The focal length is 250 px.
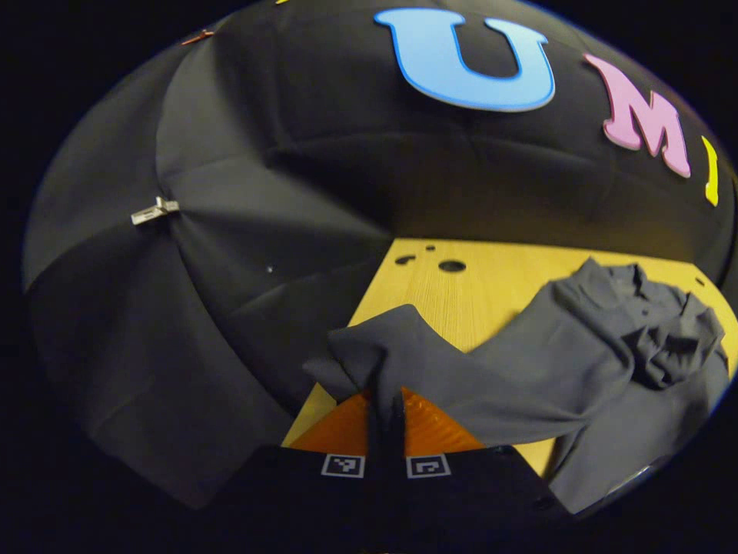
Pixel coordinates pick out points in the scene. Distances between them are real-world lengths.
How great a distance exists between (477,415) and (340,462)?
0.506ft

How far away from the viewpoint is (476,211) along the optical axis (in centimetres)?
46.5

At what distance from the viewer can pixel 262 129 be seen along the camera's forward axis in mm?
388

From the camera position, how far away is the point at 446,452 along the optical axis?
66 millimetres

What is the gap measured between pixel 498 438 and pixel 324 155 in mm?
545

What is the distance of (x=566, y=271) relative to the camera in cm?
37.5

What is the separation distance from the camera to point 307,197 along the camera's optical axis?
1.595 ft

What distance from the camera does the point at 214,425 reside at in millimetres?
349

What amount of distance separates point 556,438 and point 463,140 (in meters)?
0.502

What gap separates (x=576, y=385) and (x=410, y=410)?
210mm

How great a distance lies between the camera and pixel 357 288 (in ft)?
1.960

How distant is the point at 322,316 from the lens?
586 mm

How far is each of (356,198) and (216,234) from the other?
0.306 meters

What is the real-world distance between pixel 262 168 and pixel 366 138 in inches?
8.80

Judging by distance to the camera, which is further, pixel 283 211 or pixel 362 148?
pixel 283 211

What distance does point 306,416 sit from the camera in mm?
211

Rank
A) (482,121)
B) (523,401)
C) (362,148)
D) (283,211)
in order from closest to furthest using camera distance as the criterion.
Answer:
(523,401)
(482,121)
(362,148)
(283,211)

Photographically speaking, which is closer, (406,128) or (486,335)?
(486,335)

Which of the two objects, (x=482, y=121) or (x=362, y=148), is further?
(x=362, y=148)

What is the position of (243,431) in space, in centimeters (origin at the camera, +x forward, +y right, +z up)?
(39.9, -29.5, -39.0)

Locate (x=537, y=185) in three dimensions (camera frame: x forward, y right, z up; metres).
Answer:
(0.372, 0.328, 0.210)

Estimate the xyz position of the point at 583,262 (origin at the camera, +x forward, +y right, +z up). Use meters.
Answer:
(0.391, 0.471, 0.040)

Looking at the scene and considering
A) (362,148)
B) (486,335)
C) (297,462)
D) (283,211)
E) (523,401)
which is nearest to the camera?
(297,462)
